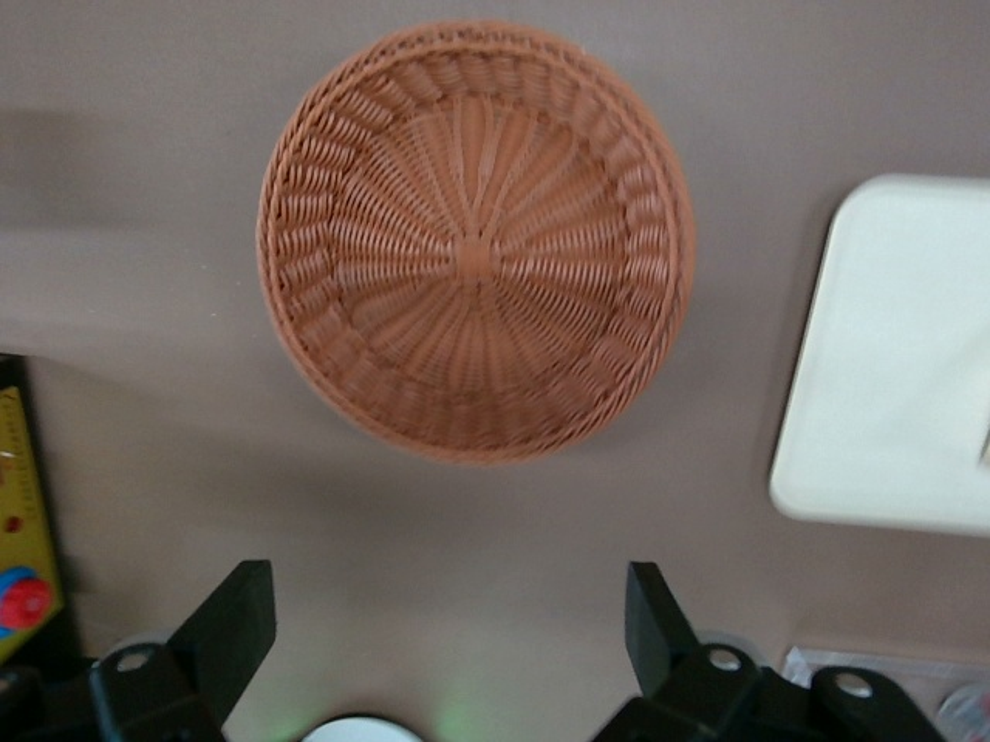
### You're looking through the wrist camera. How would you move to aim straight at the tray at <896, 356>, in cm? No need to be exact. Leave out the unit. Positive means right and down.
[+32, -2]

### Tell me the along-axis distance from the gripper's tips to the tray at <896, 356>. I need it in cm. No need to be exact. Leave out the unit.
30

